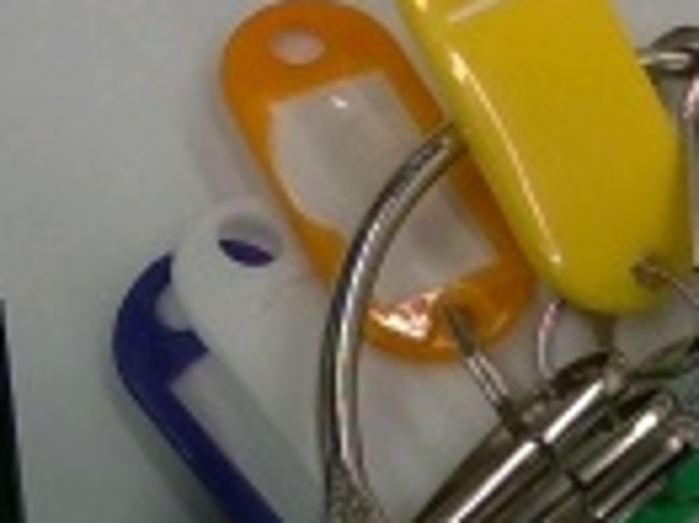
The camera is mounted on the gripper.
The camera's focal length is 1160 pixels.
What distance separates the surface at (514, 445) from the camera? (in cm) 11.1 centimeters.
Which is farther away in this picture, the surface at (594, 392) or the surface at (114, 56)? The surface at (114, 56).
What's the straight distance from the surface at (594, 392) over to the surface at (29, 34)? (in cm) 8.2 centimeters.
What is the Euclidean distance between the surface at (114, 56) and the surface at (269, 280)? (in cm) 3.6 centimeters.
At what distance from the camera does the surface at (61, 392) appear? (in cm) 12.7 centimeters.
